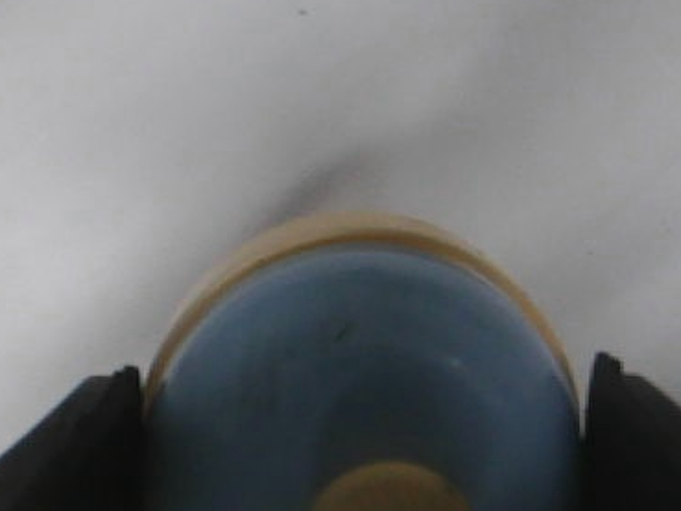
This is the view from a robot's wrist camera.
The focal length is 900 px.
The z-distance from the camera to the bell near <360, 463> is 9.8 cm.
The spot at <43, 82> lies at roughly 19.7 cm from the camera.
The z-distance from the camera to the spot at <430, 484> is 9.8 cm.
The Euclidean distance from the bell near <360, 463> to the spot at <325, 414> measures 0.6 cm.
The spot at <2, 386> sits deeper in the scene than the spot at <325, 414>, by 10.2 cm.
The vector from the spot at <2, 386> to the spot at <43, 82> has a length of 6.7 cm.
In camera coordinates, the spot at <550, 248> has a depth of 20.1 cm.
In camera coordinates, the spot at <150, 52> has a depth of 19.6 cm.
